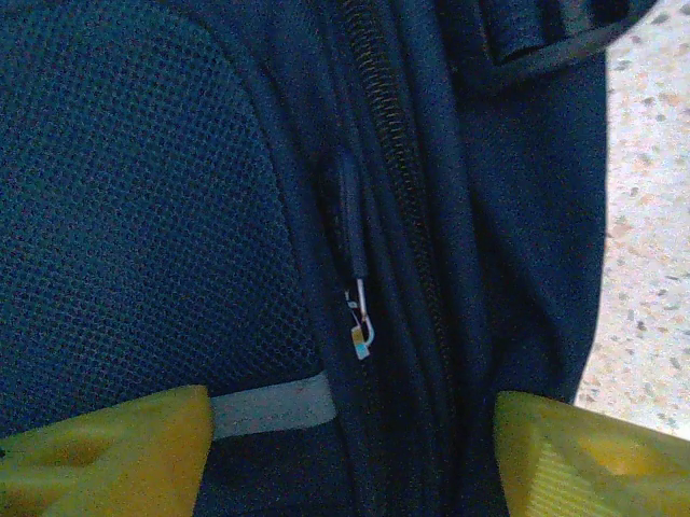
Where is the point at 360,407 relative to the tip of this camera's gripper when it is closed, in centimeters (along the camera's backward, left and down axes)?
(0.5, -0.2, -0.3)

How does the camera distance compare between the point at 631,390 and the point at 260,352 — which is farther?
the point at 631,390

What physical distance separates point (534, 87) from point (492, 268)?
0.047 meters

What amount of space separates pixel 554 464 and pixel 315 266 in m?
0.053

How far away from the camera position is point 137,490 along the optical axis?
65 mm

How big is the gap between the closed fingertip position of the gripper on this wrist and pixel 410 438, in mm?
17

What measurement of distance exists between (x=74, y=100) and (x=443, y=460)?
112mm

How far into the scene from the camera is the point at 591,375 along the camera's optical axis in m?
0.120

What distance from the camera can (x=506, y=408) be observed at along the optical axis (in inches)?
3.38

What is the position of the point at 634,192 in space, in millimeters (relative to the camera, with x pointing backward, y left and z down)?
(-114, -80, -18)

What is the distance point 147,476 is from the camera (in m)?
0.067

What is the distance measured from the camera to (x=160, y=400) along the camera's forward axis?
81mm

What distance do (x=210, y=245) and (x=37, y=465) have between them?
44mm

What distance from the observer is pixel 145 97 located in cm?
8.2

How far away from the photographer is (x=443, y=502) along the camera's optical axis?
0.331 ft

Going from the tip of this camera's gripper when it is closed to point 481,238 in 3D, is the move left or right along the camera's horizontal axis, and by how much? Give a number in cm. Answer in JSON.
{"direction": "right", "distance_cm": 3.3}

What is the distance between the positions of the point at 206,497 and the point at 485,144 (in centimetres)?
10.8

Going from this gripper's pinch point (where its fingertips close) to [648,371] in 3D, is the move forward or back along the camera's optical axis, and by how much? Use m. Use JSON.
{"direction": "forward", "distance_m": 0.025}

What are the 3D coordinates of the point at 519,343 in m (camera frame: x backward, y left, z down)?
(-0.102, -0.042, 0.021)

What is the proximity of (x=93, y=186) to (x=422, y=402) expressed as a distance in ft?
0.278

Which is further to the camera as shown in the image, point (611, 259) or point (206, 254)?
point (611, 259)

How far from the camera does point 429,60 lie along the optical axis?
97mm

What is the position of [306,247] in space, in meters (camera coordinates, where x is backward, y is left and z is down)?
(-0.082, 0.007, -0.002)

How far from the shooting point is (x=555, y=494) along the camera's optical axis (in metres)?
0.066
